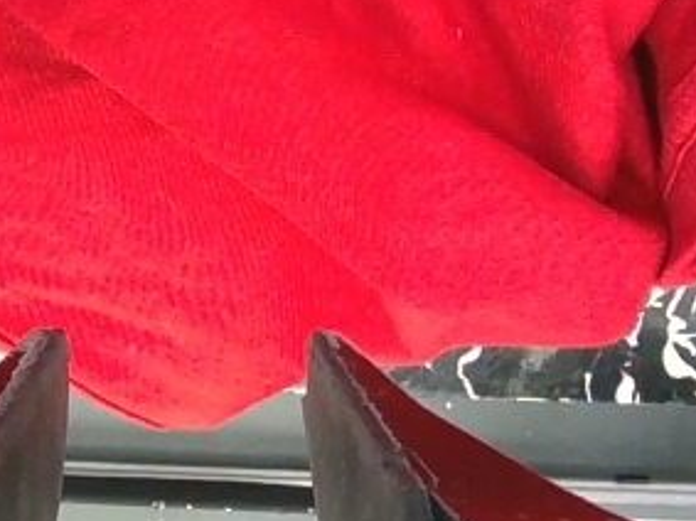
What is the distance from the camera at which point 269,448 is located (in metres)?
0.312

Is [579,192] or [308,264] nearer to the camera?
[579,192]

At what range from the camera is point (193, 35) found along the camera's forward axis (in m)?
0.216

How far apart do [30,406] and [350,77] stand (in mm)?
126

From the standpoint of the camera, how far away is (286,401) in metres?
0.302

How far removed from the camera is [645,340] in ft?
0.995

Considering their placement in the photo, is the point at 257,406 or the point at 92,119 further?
the point at 257,406

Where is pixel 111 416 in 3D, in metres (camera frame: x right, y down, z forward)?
(-0.075, 0.050, 0.301)

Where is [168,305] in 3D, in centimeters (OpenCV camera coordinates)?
(-5.1, 1.3, 26.9)

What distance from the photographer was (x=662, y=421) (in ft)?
1.056

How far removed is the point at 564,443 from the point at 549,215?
12.2 cm

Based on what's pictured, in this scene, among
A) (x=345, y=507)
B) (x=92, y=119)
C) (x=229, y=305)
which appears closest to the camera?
(x=345, y=507)

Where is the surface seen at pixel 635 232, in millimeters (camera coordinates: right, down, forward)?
(63, -6, 227)

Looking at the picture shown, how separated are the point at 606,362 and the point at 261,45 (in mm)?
153

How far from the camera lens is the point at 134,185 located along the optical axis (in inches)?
9.94

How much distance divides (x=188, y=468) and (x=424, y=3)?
171 mm

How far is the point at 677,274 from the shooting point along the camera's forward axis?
0.234 meters

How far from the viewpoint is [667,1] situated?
218mm

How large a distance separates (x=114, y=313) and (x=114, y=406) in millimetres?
31

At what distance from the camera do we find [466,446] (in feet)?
0.331

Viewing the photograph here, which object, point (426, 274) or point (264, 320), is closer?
point (426, 274)

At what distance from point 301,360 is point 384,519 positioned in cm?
18.5

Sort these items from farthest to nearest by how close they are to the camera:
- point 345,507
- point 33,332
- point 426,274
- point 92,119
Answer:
point 92,119
point 426,274
point 33,332
point 345,507
